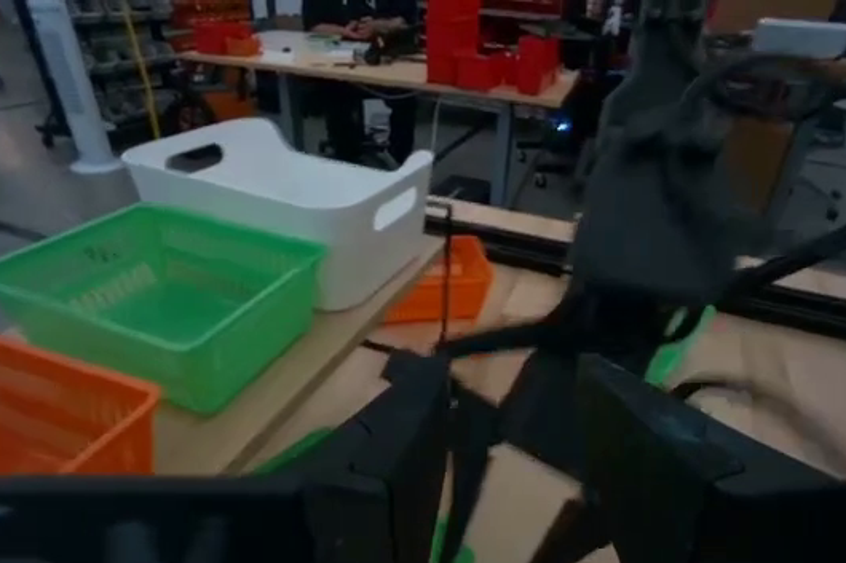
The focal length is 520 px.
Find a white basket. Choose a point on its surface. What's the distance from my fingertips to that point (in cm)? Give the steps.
Where the fingertips would meet: pixel (522, 382), depth ≈ 11.0 cm
White basket: pixel (369, 196), depth ≈ 31.6 cm
Forward = object depth - fingertip depth = 31.6 - 11.0 = 20.6 cm
Right of the fingertips ≈ -7.4 cm
Down from the fingertips ≈ -7.7 cm
Straight-line distance = sqrt(forward^2 + right^2 + down^2) = sqrt(20.6^2 + (-7.4)^2 + (-7.7)^2) = 23.2 cm
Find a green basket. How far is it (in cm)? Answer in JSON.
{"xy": [163, 294], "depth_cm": 36.0}
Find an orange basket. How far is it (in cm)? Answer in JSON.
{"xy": [58, 413], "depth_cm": 22.6}
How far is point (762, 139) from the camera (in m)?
2.182
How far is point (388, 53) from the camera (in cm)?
267.1
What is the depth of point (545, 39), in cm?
216.9
